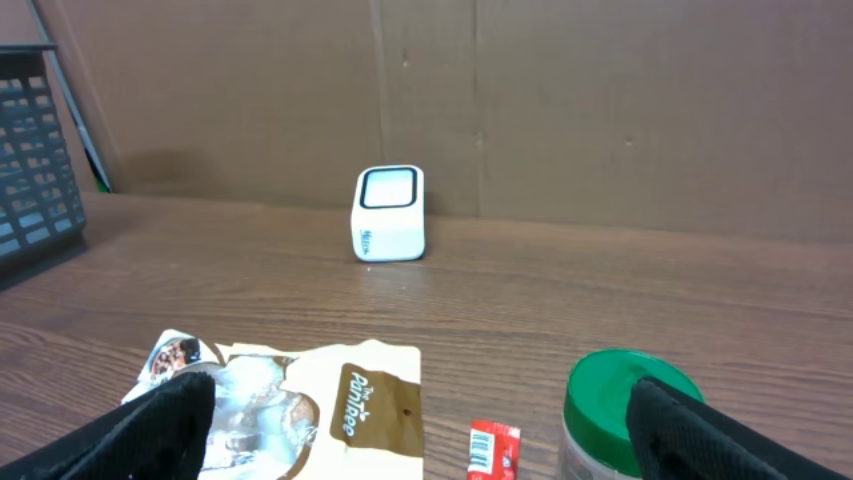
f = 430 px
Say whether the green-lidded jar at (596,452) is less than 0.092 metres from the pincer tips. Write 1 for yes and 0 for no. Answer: 0
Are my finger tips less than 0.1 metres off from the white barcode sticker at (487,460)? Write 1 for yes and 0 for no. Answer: 0
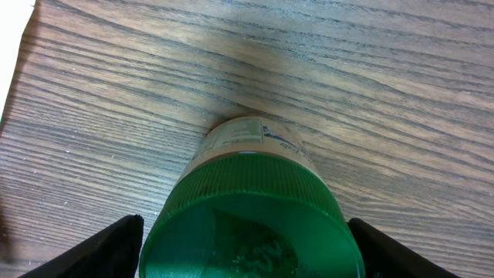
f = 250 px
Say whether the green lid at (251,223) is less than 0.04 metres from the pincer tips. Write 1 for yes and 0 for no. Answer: 1
